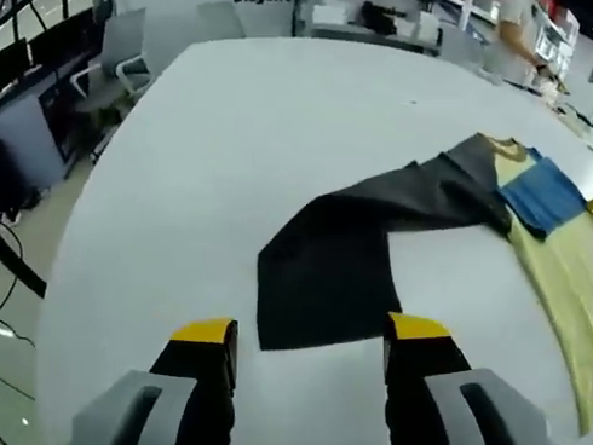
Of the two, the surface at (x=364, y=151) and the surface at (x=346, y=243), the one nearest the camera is the surface at (x=346, y=243).
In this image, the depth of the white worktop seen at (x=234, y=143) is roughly 27cm.
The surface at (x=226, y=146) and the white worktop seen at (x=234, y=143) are 1cm apart.
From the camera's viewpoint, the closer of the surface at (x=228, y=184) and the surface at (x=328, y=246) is the surface at (x=328, y=246).
